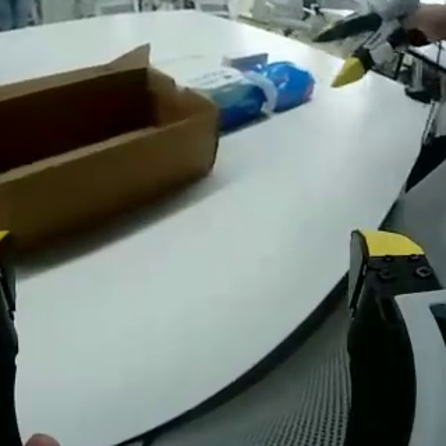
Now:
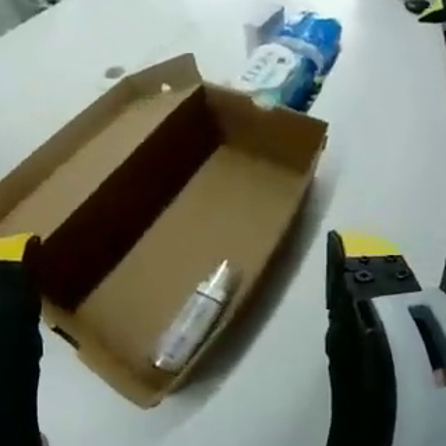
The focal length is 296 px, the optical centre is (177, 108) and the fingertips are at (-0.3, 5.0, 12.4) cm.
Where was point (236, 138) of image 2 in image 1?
[163, 121]
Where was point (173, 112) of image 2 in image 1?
[112, 74]
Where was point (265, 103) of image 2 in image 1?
[181, 84]
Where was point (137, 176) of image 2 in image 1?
[68, 105]
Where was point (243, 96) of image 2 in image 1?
[170, 79]
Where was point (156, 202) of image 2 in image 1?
[77, 139]
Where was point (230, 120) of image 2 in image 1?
[162, 104]
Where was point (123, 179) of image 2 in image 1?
[56, 99]
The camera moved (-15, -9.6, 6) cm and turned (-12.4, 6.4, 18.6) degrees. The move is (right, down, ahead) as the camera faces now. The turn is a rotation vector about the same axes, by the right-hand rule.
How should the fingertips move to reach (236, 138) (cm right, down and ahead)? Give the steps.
Match in image 1: (163, 121)
Lens distortion: small
Without the rotation = (163, 121) rotated by (12.4, -6.4, -18.6) degrees = (124, 67)
Shift in x = 124 - 236 = -112 px
Pixels from centre = 124 - 177 = -53 px
Depth = (focal length × move right - pixels from centre × move ahead) / shift = (296 × (-15) - (-53) × 6) / (-112) = (-4440 - (-318)) / (-112) = -4122 / (-112) = 36.8 cm
Right of the camera = (x - centre x) × depth / focal length = (236 - 177) × 36.8 / 296 = 7.3 cm
Down from the camera = (y - centre y) × depth / focal length = (138 - 108) × 36.8 / 296 = 3.7 cm
From the fingertips = (right, down, depth) - fingertips = (7.3, 3.7, 36.8) - (-0.3, 5.0, 12.4) = (7.6, -1.3, 24.4) cm
Would closing now pinch that exact spot? no
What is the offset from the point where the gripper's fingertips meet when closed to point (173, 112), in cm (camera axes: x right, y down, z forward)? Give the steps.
Match in image 1: (112, 74)
Lens distortion: small
Without the rotation = (112, 74) rotated by (12.4, -6.4, -18.6) degrees = (54, 36)
Shift in x = 54 - 173 = -119 px
Pixels from centre = 54 - 177 = -123 px
Depth = (focal length × move right - pixels from centre × move ahead) / shift = (296 × (-15) - (-123) × 6) / (-119) = (-4440 - (-738)) / (-119) = -3702 / (-119) = 31.1 cm
Right of the camera = (x - centre x) × depth / focal length = (173 - 177) × 31.1 / 296 = -0.4 cm
Down from the camera = (y - centre y) × depth / focal length = (112 - 108) × 31.1 / 296 = 0.4 cm
From the fingertips = (right, down, depth) - fingertips = (-0.4, 0.4, 31.1) - (-0.3, 5.0, 12.4) = (-0.1, -4.6, 18.7) cm
Would closing now pinch that exact spot? no
